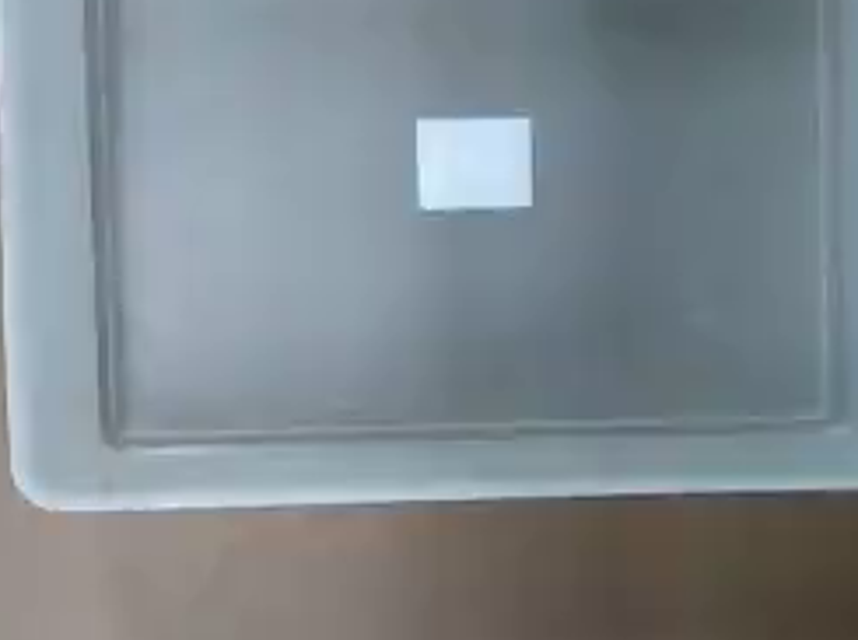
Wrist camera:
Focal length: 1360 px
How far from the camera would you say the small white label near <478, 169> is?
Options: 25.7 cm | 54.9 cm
54.9 cm
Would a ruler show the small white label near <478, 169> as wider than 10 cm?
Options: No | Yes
No
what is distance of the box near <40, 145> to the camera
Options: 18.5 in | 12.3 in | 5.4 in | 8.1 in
18.5 in
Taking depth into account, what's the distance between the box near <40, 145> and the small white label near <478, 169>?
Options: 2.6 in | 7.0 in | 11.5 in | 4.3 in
7.0 in
